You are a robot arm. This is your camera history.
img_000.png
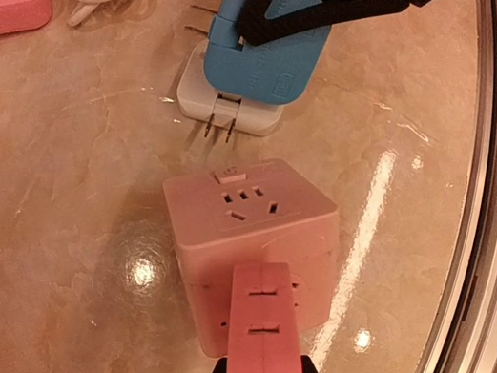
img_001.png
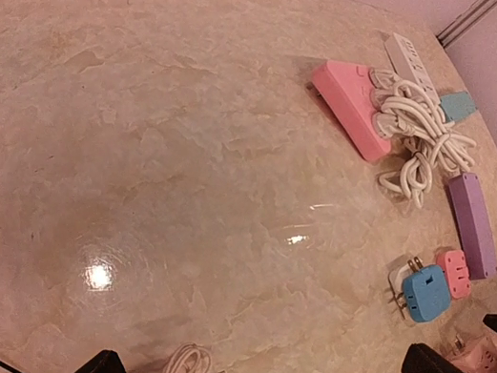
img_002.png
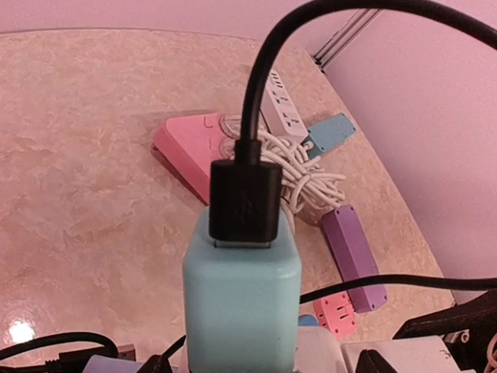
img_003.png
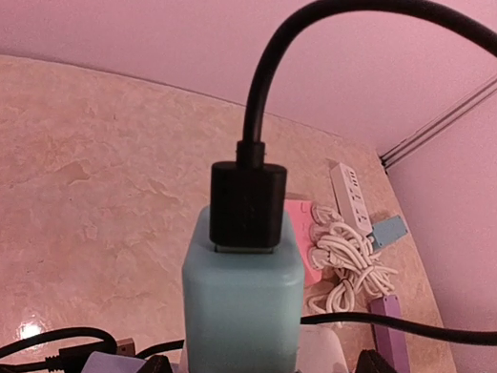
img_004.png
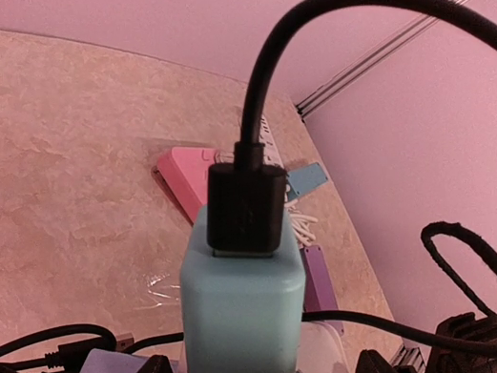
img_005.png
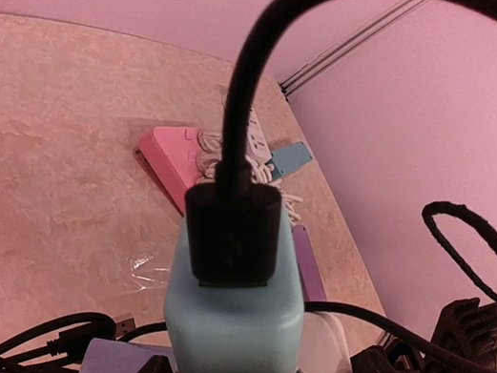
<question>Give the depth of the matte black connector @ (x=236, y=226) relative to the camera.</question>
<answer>0.056 metres</answer>
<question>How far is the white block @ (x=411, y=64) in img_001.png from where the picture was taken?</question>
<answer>0.503 metres</answer>
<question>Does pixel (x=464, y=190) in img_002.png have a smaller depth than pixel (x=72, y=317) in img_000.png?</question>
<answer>no</answer>
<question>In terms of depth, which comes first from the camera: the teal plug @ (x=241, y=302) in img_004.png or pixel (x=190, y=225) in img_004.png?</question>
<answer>the teal plug @ (x=241, y=302) in img_004.png</answer>
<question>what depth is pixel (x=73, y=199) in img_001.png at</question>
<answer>0.260 metres</answer>
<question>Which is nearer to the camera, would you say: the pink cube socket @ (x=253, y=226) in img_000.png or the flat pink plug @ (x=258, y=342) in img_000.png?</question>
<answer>the flat pink plug</answer>
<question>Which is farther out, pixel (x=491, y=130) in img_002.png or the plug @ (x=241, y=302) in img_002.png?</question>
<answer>pixel (x=491, y=130) in img_002.png</answer>
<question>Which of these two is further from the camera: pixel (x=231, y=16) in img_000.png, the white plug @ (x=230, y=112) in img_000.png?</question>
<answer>the white plug @ (x=230, y=112) in img_000.png</answer>
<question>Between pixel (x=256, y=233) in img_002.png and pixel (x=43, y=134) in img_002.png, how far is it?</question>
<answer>0.360 metres</answer>
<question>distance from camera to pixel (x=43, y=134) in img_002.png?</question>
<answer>0.332 metres</answer>
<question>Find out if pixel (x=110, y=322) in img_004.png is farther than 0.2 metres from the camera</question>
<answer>yes</answer>
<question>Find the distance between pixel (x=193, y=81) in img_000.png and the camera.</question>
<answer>0.197 metres</answer>
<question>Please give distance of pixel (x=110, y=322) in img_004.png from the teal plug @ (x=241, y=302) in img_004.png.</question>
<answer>0.299 metres</answer>
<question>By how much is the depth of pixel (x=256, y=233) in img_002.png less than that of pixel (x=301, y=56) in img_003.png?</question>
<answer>0.491 metres</answer>
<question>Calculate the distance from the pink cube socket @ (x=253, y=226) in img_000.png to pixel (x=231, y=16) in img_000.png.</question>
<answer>0.106 metres</answer>
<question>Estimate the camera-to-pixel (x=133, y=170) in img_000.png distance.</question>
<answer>0.198 metres</answer>
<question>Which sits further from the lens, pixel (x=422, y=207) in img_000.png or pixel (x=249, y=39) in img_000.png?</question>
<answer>pixel (x=422, y=207) in img_000.png</answer>
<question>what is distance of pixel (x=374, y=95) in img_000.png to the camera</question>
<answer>0.225 metres</answer>
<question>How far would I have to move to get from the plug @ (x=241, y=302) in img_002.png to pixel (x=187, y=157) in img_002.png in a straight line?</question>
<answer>0.322 metres</answer>
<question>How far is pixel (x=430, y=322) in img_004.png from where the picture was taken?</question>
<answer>0.704 metres</answer>
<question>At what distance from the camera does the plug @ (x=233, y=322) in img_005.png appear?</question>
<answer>0.057 metres</answer>
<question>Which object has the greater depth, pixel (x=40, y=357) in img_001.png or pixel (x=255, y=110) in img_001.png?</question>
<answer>pixel (x=255, y=110) in img_001.png</answer>
